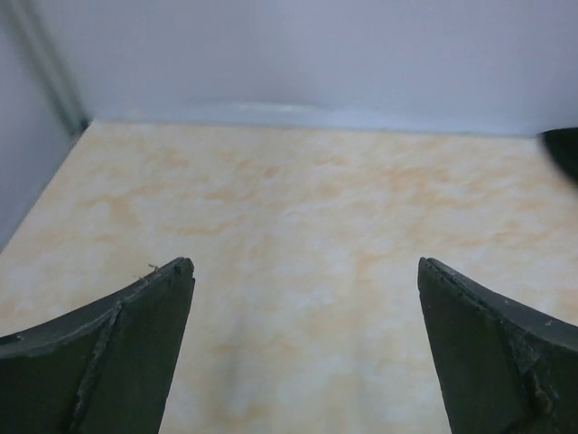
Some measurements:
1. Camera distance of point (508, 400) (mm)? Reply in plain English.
Roughly 81 mm from the viewpoint.
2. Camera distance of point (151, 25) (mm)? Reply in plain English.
Roughly 476 mm from the viewpoint.
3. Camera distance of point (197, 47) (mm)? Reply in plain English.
Roughly 493 mm from the viewpoint.
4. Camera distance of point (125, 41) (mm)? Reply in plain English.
Roughly 494 mm from the viewpoint.
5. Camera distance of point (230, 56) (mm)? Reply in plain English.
Roughly 499 mm from the viewpoint.
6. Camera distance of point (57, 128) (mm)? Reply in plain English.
Roughly 532 mm from the viewpoint.
